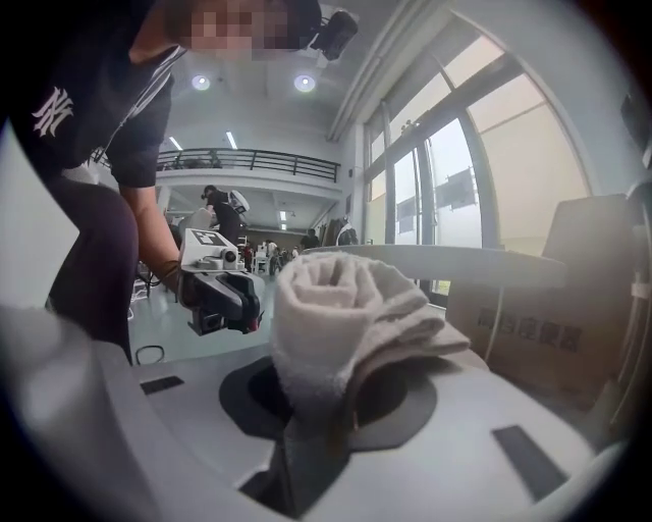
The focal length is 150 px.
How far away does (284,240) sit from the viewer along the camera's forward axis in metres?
6.184

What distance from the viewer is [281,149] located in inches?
167.65

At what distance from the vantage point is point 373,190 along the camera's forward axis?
3432 millimetres

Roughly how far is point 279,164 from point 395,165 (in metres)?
3.497

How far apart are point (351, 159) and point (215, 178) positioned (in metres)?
4.005

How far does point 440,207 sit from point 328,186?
356.5 centimetres

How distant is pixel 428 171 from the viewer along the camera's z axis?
1806 millimetres

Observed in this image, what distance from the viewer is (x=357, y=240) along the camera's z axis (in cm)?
318.3

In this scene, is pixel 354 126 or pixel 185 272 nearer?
pixel 185 272

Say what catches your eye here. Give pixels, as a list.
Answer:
- roll [341, 316]

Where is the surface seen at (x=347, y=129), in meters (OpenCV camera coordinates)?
(0.618, -4.304, 4.116)

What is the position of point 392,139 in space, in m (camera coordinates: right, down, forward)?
(1.336, -2.559, 2.583)

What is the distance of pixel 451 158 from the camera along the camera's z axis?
4.686 ft

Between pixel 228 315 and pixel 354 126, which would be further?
pixel 354 126

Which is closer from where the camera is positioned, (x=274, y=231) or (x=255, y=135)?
(x=255, y=135)

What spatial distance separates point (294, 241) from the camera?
20.657ft

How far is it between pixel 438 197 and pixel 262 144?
524.8 centimetres

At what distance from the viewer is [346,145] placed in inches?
166.19
